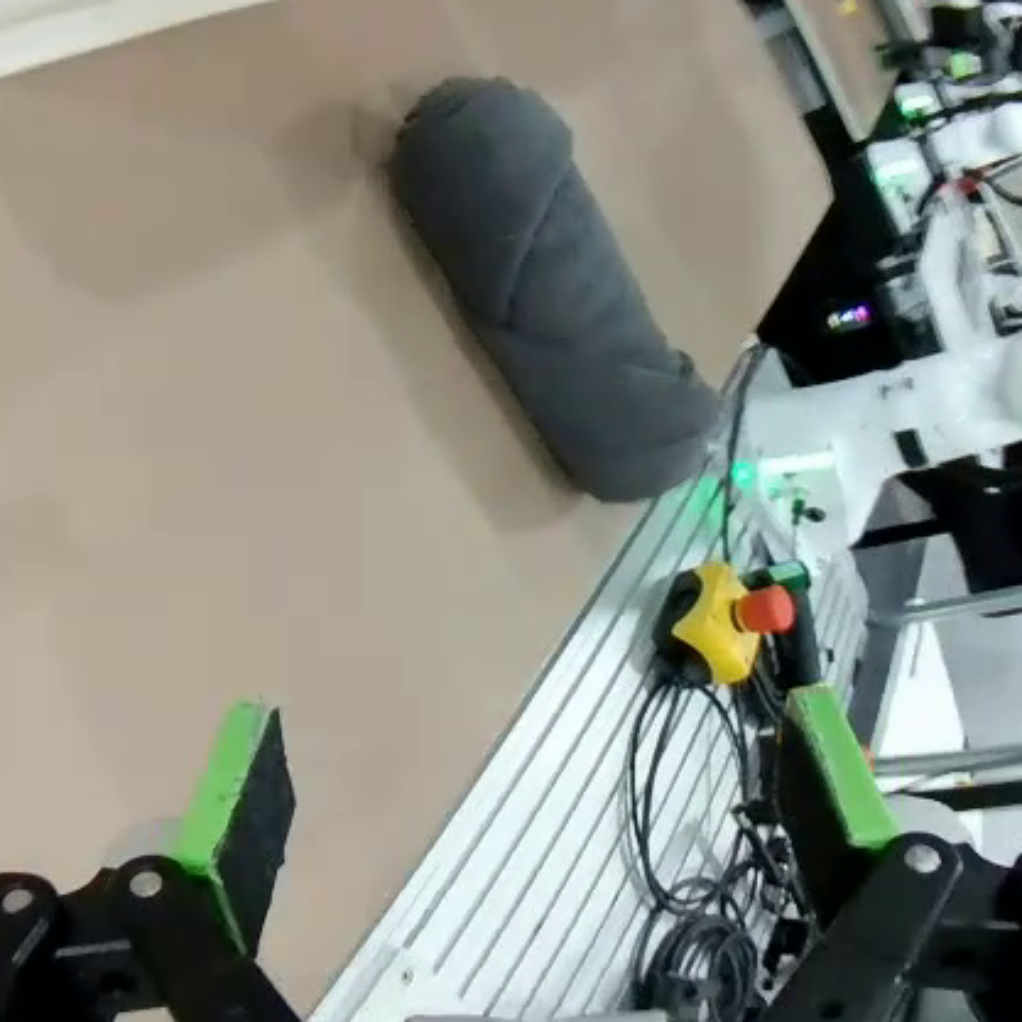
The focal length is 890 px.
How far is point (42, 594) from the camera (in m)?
0.236
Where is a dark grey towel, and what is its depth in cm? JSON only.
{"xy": [491, 189], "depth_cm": 35.3}
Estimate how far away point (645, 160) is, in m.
0.593
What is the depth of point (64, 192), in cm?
26.3
